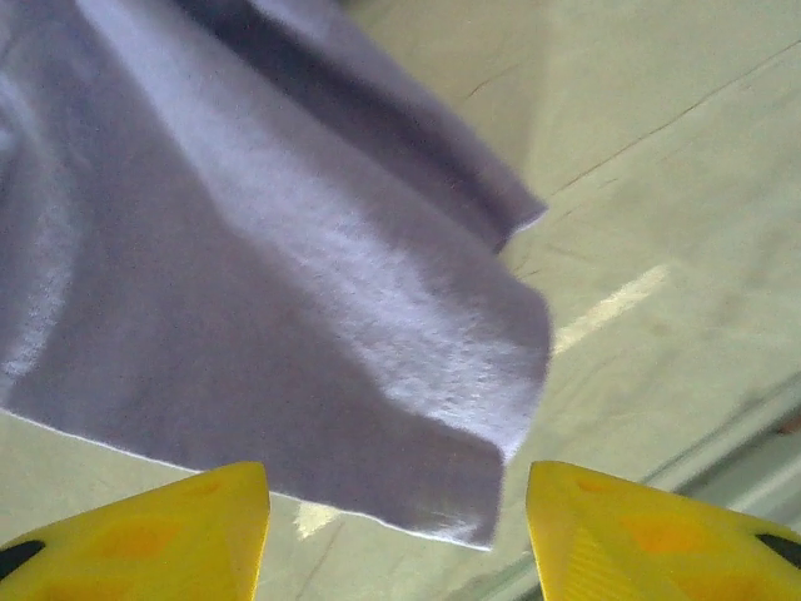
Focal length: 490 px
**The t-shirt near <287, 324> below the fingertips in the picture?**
no

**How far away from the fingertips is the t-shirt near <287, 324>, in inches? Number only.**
2.5

